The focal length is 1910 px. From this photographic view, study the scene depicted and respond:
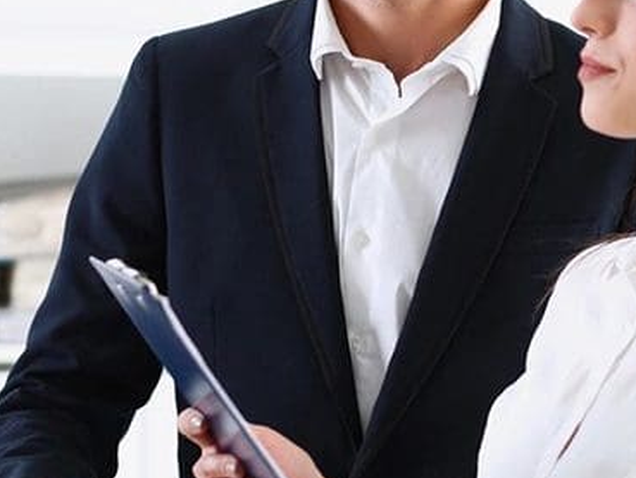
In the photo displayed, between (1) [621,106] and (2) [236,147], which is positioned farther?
(2) [236,147]

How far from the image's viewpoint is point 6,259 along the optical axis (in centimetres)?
310

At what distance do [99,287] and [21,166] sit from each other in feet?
4.98

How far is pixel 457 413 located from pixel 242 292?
0.24 meters

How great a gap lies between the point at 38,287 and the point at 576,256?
1.52 meters

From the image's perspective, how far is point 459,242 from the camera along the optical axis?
1.81 metres

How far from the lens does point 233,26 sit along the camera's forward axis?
200 cm

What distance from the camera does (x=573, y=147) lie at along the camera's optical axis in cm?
187

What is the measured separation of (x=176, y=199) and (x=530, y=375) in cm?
46

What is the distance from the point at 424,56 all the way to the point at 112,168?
1.11 feet

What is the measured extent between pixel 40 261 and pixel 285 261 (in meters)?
1.33

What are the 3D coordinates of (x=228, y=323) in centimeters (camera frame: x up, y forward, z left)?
(-8, 186, 9)

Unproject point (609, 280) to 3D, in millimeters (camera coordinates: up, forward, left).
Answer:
(-34, 1557, -237)

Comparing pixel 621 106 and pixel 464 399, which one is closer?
pixel 621 106

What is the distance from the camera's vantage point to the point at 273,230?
1.86 meters

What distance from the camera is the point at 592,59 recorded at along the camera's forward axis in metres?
1.50

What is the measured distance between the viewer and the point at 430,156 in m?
1.91

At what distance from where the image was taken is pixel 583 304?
5.19ft

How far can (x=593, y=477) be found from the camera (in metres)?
1.39

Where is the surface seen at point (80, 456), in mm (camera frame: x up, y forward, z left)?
(-216, 1913, 237)

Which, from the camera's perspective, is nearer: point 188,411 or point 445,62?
point 188,411
